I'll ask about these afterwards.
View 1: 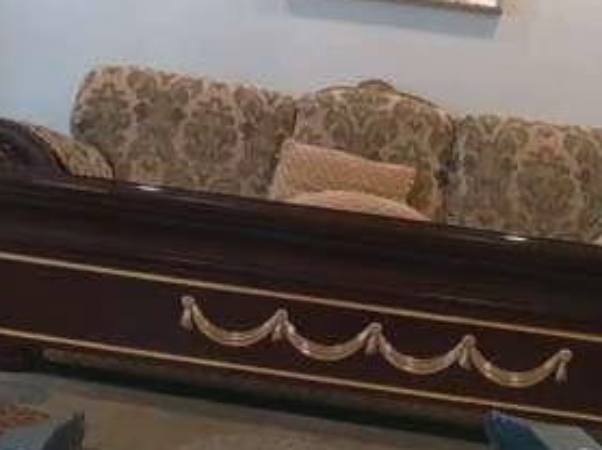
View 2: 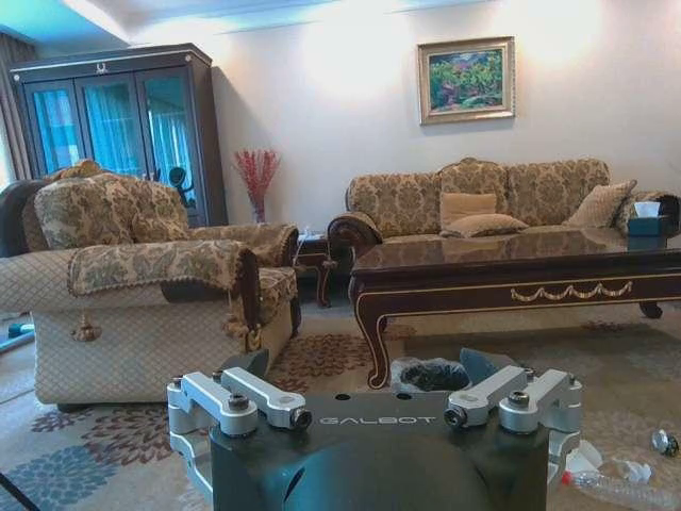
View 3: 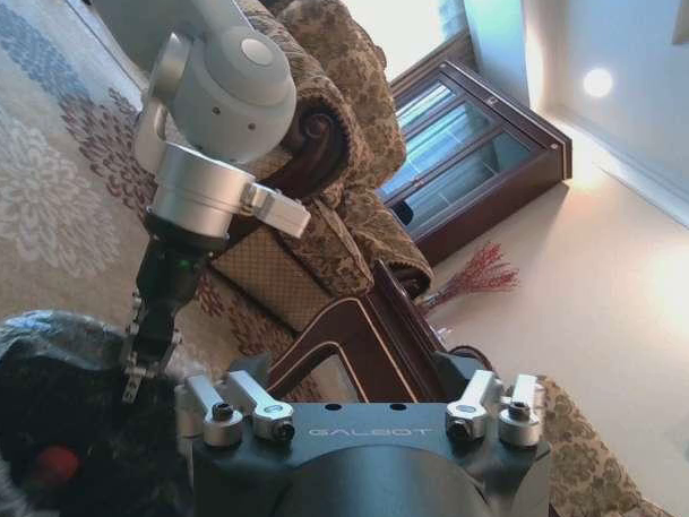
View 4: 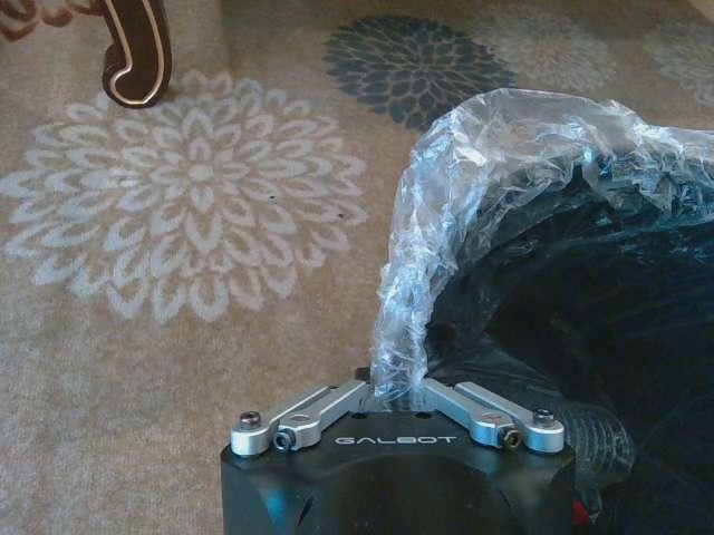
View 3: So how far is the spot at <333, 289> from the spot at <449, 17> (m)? 3.40
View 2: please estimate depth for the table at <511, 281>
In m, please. 1.63
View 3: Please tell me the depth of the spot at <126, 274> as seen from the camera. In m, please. 1.01
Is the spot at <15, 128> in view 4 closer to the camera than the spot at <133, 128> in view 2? Yes
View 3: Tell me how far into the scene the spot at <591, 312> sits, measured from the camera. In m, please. 2.90
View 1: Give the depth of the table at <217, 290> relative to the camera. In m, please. 1.00
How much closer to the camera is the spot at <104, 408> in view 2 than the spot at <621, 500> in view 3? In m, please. 0.43
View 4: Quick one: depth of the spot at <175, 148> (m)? 0.60
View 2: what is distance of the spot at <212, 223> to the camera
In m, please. 3.47
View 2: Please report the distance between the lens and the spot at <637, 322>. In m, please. 2.27
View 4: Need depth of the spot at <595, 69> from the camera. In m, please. 0.94
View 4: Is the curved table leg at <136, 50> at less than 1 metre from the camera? Yes
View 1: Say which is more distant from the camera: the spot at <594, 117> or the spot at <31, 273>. spot at <594, 117>
